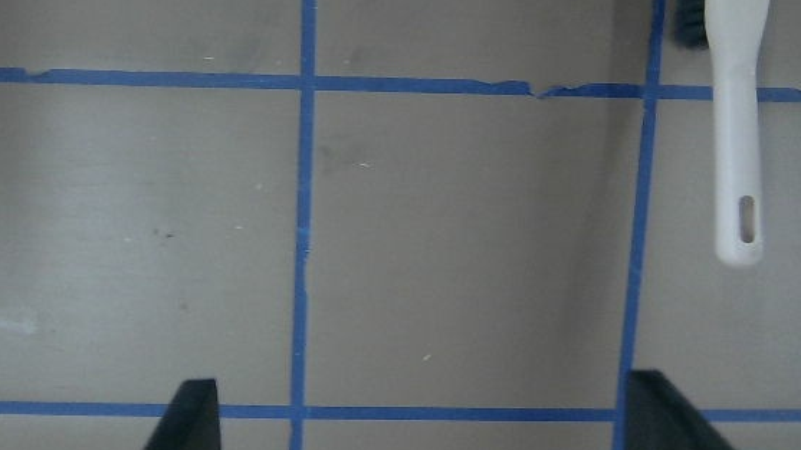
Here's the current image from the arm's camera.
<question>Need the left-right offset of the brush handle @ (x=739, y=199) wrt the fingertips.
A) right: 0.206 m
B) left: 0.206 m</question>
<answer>A</answer>
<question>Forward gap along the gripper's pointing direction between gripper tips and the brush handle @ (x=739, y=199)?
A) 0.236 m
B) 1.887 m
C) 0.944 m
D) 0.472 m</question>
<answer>A</answer>
